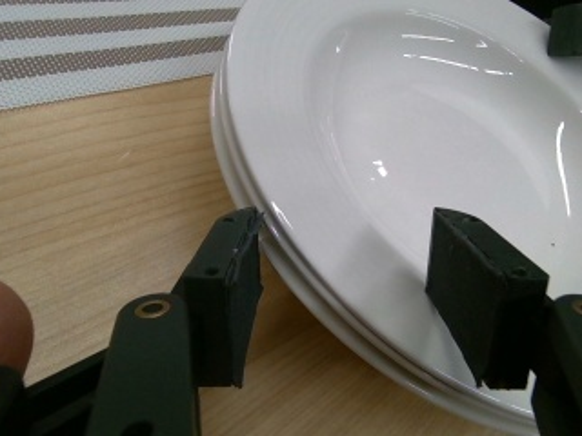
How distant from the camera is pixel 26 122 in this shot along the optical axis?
0.487 feet

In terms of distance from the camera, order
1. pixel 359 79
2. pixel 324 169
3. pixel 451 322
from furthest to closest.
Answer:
pixel 359 79, pixel 324 169, pixel 451 322

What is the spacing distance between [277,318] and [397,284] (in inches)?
2.20

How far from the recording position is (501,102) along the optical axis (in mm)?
199

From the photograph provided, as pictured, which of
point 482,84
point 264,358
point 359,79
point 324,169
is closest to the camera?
point 324,169

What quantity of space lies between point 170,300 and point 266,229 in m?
0.04

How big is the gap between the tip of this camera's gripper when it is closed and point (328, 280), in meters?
0.03

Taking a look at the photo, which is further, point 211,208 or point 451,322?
point 211,208

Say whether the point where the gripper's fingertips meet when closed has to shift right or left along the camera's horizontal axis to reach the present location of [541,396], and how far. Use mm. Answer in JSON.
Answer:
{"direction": "right", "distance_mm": 28}

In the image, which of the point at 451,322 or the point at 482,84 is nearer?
the point at 451,322

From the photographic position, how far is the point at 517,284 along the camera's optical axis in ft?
0.21

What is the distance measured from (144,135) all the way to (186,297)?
112mm

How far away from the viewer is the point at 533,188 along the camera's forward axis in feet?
0.61

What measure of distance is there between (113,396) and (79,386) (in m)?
0.01

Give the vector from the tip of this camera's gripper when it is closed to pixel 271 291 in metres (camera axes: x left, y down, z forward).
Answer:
(0.022, 0.019, 0.030)

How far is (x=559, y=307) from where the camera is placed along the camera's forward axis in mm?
63

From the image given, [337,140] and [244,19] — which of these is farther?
[337,140]

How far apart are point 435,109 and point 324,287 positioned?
0.453 feet

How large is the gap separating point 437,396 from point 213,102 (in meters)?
0.10

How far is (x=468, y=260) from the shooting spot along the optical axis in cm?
7.6

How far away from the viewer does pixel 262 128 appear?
0.10 metres

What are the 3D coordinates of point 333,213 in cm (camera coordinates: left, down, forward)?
(-1.1, -0.1, 10.0)

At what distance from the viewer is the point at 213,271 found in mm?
71

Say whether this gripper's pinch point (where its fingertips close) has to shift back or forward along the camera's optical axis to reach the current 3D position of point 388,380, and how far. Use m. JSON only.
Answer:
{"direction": "forward", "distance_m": 0.026}

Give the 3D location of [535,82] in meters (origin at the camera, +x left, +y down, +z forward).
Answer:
(-0.125, -0.069, 0.194)

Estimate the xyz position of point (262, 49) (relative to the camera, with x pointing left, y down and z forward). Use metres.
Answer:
(0.009, -0.054, 0.127)

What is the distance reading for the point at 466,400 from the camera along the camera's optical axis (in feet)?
0.29
